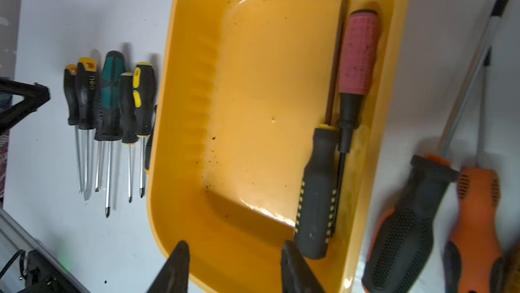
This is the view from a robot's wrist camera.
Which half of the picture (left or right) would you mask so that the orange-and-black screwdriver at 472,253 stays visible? left
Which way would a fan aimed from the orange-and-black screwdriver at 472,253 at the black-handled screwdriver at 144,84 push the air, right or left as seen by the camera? left
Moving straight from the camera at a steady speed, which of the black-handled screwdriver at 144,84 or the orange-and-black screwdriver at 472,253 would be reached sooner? the orange-and-black screwdriver
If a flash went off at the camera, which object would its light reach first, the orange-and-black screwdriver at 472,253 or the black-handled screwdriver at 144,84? the orange-and-black screwdriver
